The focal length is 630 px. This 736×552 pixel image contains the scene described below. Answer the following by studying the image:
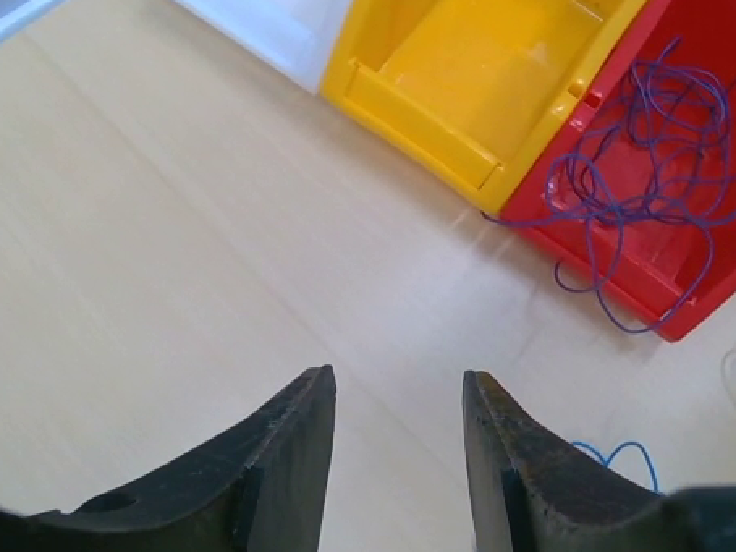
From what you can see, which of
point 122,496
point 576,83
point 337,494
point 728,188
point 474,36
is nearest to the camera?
point 122,496

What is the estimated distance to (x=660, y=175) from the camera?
37.5 cm

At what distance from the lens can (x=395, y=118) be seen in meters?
0.338

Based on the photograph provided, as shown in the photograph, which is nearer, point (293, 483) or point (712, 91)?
point (293, 483)

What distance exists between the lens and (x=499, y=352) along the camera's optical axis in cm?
34.8

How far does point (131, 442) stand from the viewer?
329 millimetres

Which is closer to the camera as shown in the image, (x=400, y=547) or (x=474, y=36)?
(x=400, y=547)

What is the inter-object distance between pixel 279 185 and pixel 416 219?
8.0 cm

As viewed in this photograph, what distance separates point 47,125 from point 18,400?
0.497ft

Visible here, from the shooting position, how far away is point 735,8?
0.334m

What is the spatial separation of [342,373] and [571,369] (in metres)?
0.129

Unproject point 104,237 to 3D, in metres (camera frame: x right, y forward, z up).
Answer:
(-0.142, 0.356, 0.020)

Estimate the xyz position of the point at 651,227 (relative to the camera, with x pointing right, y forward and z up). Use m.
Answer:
(0.169, 0.366, 0.029)

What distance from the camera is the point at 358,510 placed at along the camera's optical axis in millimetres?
324

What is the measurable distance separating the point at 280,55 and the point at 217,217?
9.4 centimetres

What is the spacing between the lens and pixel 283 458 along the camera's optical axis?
3.76 inches

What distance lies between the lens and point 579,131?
296 millimetres

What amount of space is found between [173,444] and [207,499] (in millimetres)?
273

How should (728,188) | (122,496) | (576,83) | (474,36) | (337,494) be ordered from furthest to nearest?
(474,36), (728,188), (337,494), (576,83), (122,496)

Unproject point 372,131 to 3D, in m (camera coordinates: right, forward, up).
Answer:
(0.004, 0.378, 0.084)

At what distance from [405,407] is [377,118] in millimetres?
154

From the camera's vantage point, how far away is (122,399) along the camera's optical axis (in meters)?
0.334

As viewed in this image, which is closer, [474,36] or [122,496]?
[122,496]
